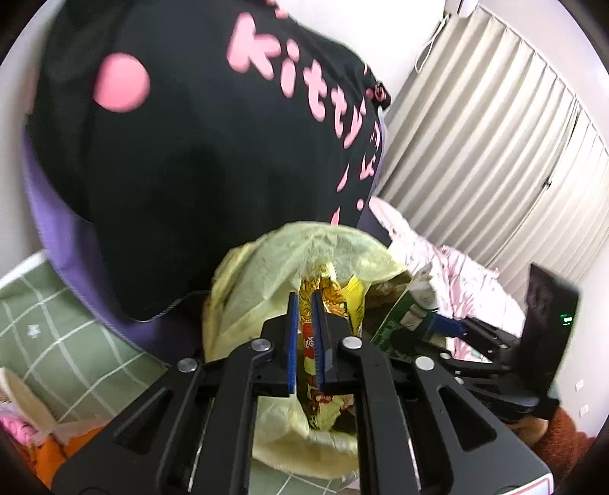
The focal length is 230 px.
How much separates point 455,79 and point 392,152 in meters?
0.851

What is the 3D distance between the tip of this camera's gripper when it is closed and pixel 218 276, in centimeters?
7.8

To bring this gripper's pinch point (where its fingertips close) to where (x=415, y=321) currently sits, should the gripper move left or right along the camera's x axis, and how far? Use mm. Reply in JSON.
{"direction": "right", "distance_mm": 81}

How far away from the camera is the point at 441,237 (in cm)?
175.9

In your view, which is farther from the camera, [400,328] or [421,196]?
[421,196]

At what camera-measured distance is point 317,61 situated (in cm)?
22.3

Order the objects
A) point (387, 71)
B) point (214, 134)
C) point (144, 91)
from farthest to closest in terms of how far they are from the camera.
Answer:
point (387, 71), point (214, 134), point (144, 91)

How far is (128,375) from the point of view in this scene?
0.133 metres

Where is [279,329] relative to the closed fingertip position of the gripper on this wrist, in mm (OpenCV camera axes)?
(-9, 2, -34)

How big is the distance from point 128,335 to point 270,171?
0.196 m

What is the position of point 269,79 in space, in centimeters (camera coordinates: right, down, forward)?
(-2.7, -14.2, 16.4)

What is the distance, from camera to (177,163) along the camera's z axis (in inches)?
5.00

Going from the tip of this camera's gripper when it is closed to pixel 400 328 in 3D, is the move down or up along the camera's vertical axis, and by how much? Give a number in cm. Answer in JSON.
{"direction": "down", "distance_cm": 2.6}

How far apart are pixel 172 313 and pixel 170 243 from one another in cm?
8.9

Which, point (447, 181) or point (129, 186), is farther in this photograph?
point (447, 181)

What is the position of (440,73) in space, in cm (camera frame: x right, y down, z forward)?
(105.6, -129.6, 117.4)

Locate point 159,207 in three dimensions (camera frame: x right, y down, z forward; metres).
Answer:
(-0.092, -0.024, 0.131)

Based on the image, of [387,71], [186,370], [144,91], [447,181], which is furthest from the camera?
[447,181]

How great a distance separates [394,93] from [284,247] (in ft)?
5.372

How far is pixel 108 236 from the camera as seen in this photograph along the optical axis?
4.39 inches

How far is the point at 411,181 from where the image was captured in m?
1.691

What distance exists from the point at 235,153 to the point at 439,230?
200.4cm

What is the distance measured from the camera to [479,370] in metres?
0.113

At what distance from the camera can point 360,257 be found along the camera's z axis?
251 millimetres

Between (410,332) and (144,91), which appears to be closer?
(144,91)

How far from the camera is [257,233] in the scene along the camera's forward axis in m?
0.212

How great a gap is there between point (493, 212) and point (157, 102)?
216.7cm
